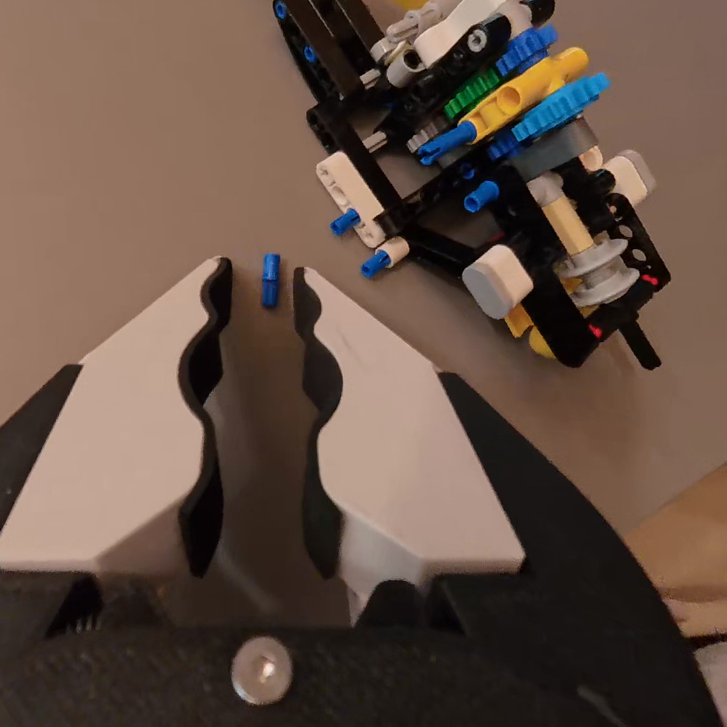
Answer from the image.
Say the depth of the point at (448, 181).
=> 15.1 cm, roughly.
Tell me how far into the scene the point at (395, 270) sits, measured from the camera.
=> Approximately 17.1 cm.
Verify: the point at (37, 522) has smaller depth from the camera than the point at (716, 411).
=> yes
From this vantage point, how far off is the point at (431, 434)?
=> Depth: 8.6 cm.
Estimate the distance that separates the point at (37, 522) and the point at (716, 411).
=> 23.5 cm or so.
